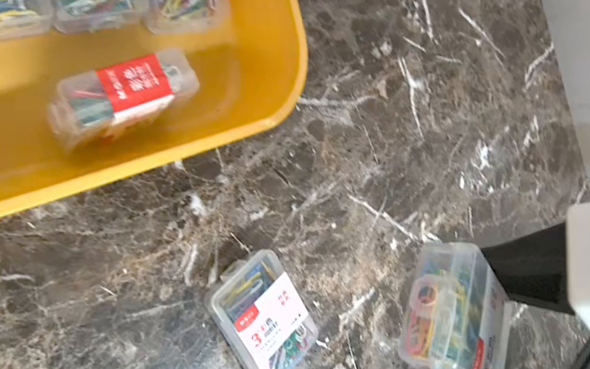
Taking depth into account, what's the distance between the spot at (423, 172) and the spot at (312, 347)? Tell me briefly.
Around 182 mm, point to point.
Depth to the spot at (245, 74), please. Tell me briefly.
It's 329 mm away.
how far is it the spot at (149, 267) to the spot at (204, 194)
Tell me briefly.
54 mm
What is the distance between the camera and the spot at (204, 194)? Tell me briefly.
Approximately 324 mm.
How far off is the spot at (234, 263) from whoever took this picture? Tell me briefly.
328 mm or so.
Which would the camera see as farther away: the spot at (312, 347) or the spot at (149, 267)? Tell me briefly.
The spot at (312, 347) lies farther out.
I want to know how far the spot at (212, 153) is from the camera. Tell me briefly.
329 mm.
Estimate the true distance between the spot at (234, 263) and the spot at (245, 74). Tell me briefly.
About 116 mm apart.
